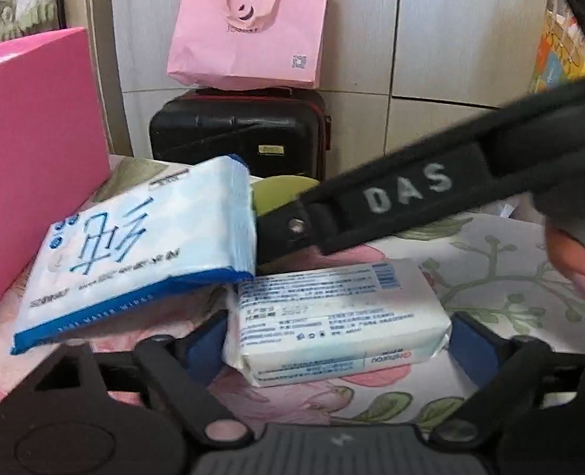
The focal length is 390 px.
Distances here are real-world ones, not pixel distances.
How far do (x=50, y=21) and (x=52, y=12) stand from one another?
0.055 m

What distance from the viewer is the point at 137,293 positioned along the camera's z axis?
136 mm

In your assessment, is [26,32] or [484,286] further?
[26,32]

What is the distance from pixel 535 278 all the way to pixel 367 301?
0.111 m

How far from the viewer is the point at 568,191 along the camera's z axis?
3.56 inches

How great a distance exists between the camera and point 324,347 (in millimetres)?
125

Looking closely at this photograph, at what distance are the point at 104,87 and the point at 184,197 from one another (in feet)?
3.780

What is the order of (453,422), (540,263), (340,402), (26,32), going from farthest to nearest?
(26,32)
(540,263)
(340,402)
(453,422)

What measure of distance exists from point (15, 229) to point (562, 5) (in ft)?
3.163

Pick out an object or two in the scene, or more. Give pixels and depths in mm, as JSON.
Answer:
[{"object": "white tissue pack", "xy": [340, 316], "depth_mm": 134}]

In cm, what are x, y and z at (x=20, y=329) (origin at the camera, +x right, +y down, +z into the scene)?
(-12.3, 4.2, 14.3)

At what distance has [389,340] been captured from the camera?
12.8cm

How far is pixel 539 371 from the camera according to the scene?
0.244ft

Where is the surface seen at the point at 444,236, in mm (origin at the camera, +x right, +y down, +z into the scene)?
(86, 0, 211)

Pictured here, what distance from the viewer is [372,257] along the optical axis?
0.649ft

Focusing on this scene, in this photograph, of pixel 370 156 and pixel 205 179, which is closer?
pixel 205 179

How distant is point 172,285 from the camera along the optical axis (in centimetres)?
13.5

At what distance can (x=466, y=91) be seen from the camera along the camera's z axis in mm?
809
